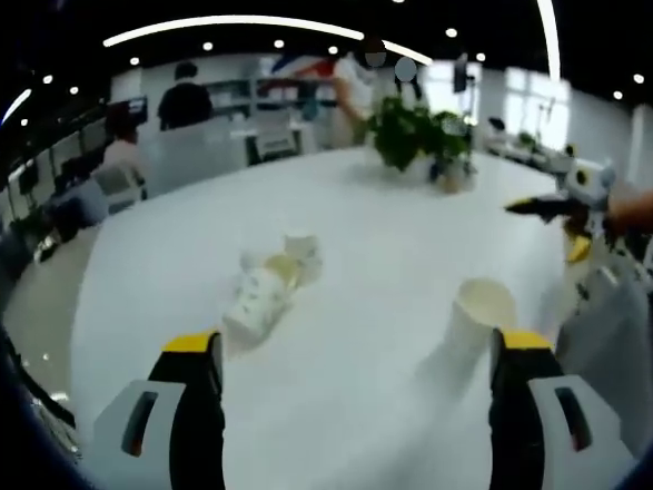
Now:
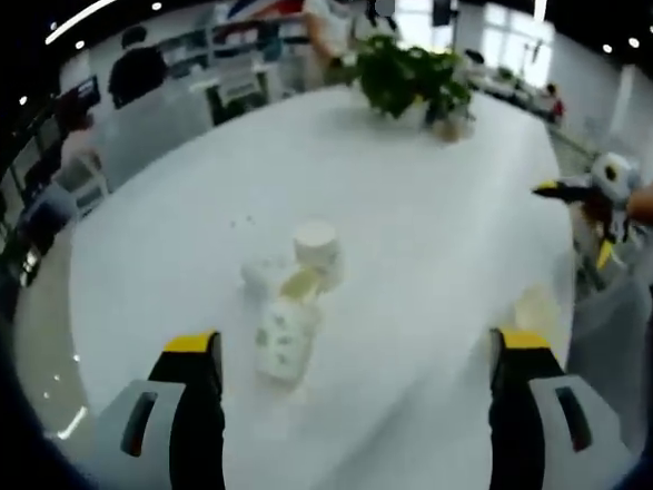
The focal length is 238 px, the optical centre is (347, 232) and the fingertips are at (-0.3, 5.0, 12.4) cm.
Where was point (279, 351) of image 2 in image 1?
[247, 304]
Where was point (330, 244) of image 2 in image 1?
[310, 238]
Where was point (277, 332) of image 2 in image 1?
[250, 290]
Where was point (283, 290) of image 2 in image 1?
[266, 264]
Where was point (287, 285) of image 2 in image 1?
[269, 261]
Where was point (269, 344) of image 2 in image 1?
[242, 298]
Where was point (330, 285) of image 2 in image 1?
[307, 280]
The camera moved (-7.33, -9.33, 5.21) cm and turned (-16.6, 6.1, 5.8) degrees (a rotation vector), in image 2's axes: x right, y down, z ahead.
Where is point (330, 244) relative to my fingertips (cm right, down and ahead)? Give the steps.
Match in image 1: (310, 238)
Lens distortion: small
With the camera's turn undone = (310, 238) rotated by (16.6, -6.1, -5.8) degrees = (279, 172)
Shift in y = 172 − 244 = -72 px
Pixels from centre = 172 − 232 = -60 px
Depth = (focal length × move down − pixels from centre × move ahead) ÷ shift = (238 × (-9.33) − (-60) × 5.21) ÷ (-72) = (-2220.54 − (-312.6)) ÷ (-72) = -1907.94 ÷ (-72) = 26.5 cm
Right of the camera = (x − centre x) × depth ÷ focal length = (330 − 347) × 26.5 ÷ 238 = -1.9 cm
Down from the camera = (y − centre y) × depth ÷ focal length = (244 − 232) × 26.5 ÷ 238 = 1.3 cm
From the fingertips = (right, down, depth) − fingertips = (-1.9, 1.3, 26.5) − (-0.3, 5.0, 12.4) = (-1.6, -3.7, 14.1) cm
Between the fingers? no
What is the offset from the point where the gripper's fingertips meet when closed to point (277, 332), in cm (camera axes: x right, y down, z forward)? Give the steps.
Match in image 1: (250, 290)
Lens distortion: small
With the camera's turn undone = (250, 290) rotated by (16.6, -6.1, -5.8) degrees = (226, 232)
Shift in y = 232 − 332 = -100 px
Pixels from centre = 232 − 232 = 0 px
Depth = (focal length × move down − pixels from centre × move ahead) ÷ shift = (238 × (-9.33) − 0 × 5.21) ÷ (-100) = (-2220.54 − 0) ÷ (-100) = -2220.54 ÷ (-100) = 22.2 cm
Right of the camera ≈ -7.2 cm
Down from the camera ≈ 10.3 cm
From the fingertips = (right, down, depth) − fingertips = (-7.2, 10.3, 22.2) − (-0.3, 5.0, 12.4) = (-6.9, 5.3, 9.8) cm
Between the fingers? no
